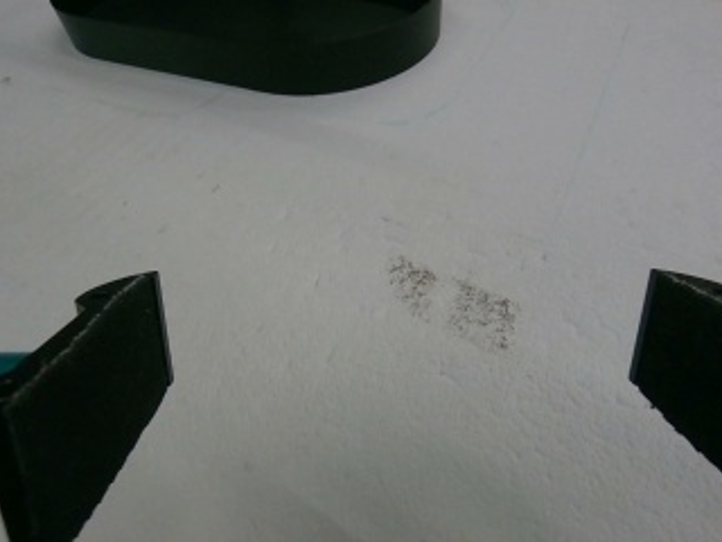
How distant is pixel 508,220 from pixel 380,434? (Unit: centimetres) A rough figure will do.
10
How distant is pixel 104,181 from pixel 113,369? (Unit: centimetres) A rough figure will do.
20
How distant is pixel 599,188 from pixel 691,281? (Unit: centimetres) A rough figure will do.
14
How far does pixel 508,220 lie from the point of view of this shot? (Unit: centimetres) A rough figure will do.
20
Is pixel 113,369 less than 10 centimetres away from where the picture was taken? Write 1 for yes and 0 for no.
1
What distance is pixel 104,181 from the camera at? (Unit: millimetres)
239
